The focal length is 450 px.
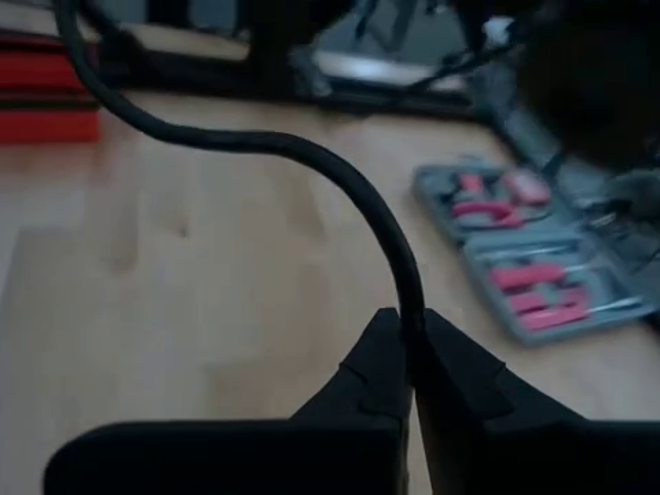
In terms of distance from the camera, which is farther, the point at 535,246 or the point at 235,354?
the point at 535,246

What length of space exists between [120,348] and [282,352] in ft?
0.378

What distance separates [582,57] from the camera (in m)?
0.155

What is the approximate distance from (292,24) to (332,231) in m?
0.265

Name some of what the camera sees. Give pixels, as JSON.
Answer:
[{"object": "cable", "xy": [334, 164]}]

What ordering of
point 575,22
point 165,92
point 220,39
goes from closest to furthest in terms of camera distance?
point 575,22 < point 165,92 < point 220,39

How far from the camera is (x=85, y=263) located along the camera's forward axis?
371mm

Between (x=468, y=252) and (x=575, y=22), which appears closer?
(x=575, y=22)

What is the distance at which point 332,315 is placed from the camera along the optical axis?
1.279 ft

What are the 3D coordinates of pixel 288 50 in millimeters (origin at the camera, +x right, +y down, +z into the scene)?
(-52, -249, 568)

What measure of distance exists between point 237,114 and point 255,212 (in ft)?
0.596

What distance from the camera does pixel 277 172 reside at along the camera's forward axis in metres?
0.512

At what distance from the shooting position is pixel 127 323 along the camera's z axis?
1.123 feet

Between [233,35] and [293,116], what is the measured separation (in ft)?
0.699

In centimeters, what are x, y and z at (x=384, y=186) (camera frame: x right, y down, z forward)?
(6.8, -7.5, 54.5)

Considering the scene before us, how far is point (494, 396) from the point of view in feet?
0.201

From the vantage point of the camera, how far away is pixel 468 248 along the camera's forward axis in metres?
0.459

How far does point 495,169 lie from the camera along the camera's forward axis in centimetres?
59.9
